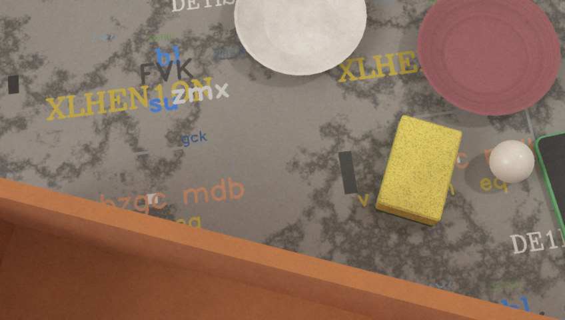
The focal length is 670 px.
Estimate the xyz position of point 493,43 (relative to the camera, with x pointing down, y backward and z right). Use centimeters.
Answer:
(-12.6, -72.2, 22.8)

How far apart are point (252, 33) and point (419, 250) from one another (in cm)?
28.8

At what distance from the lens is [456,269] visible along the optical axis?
66.0cm

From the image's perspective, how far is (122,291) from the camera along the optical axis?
65.8cm

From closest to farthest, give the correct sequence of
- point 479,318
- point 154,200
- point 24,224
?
point 479,318
point 24,224
point 154,200

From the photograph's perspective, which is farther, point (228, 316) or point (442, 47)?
point (442, 47)

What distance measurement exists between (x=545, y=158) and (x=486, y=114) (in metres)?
0.075

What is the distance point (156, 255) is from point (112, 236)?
7.2 cm

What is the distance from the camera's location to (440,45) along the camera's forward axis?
0.719 metres

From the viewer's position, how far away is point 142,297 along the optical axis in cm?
65.6

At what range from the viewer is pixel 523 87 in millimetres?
701

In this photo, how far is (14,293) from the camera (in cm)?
66.0

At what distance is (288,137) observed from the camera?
70.1cm

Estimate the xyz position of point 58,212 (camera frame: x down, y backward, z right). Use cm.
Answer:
(3.6, -46.1, -15.4)

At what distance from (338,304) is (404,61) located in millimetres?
277

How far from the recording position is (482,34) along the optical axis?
0.725 metres
